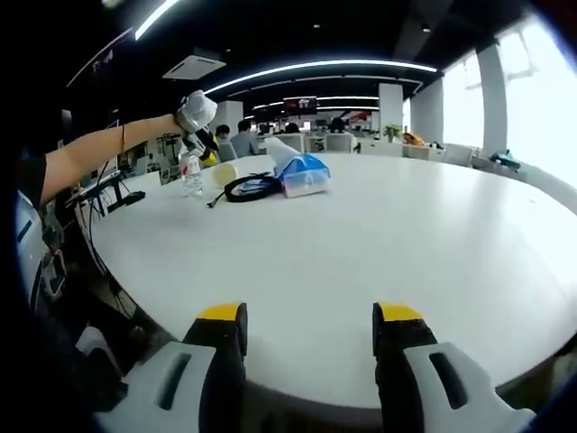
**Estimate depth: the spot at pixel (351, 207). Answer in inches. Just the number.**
13.0

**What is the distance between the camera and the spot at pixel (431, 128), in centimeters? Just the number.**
374.1

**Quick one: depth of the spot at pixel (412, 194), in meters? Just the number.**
0.388

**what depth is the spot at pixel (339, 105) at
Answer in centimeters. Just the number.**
501.5

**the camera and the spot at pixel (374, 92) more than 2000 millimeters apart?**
yes

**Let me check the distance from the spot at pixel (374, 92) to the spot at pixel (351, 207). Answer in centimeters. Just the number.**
612.9

